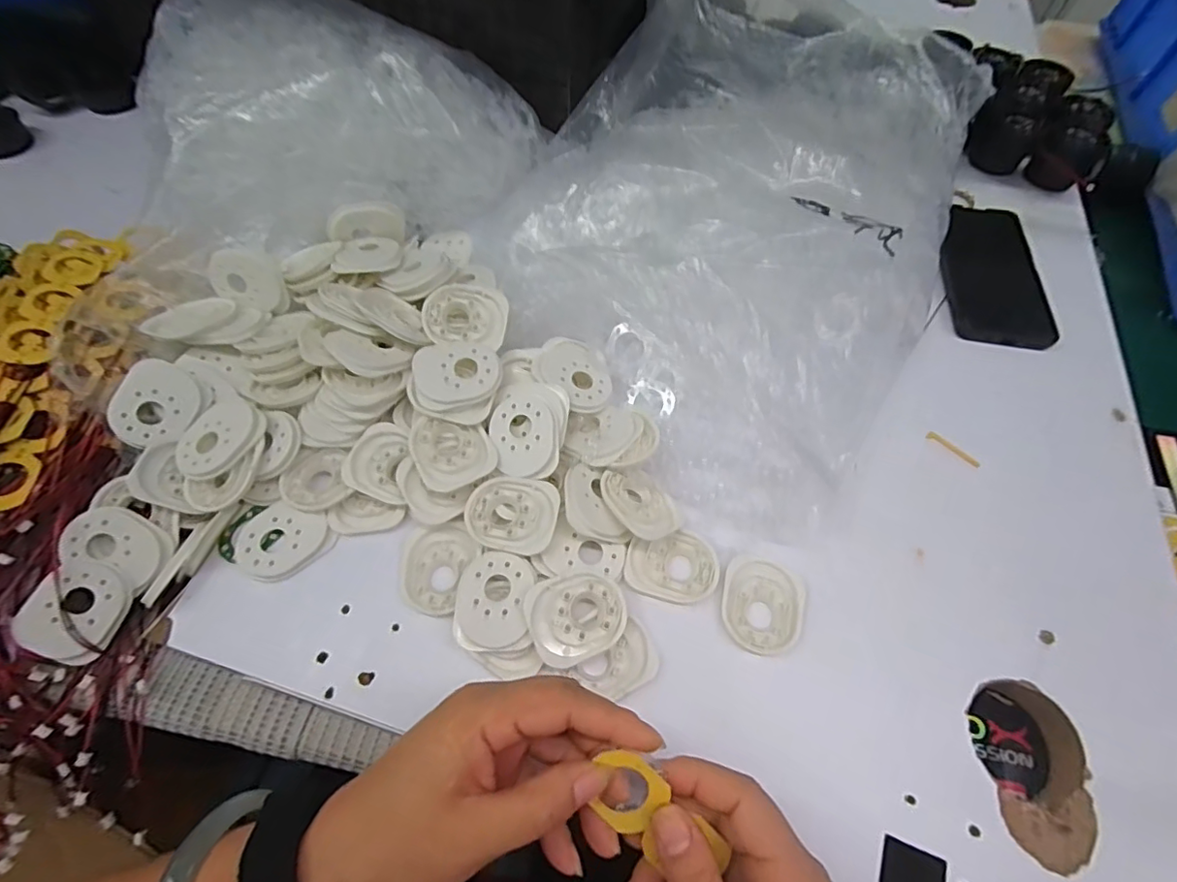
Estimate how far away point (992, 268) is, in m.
0.486
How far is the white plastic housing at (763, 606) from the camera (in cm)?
34.0
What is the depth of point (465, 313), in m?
0.385
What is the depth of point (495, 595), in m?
0.323
